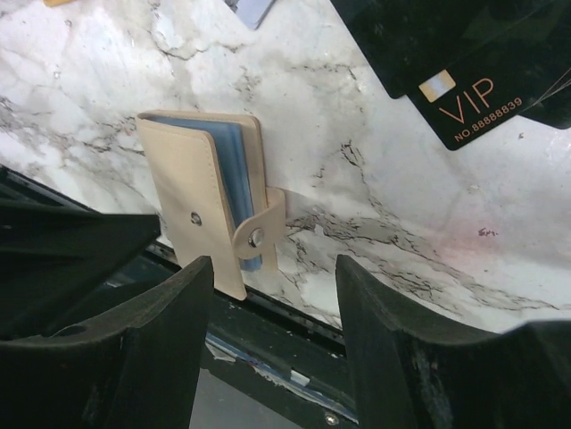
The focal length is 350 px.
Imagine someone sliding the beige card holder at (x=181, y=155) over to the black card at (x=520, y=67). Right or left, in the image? Right.
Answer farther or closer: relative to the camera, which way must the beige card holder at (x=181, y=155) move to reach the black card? Closer.
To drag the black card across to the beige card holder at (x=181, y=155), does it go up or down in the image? Down.
